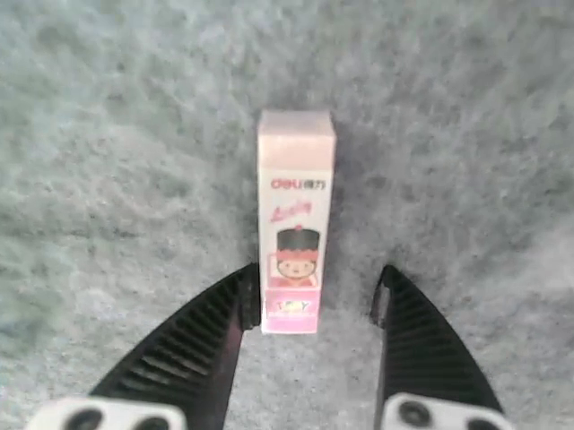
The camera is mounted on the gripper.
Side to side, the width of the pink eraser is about 1.5 cm.
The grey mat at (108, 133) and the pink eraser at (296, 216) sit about 5.1 cm from each other.
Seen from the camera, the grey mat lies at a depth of 9.9 cm.
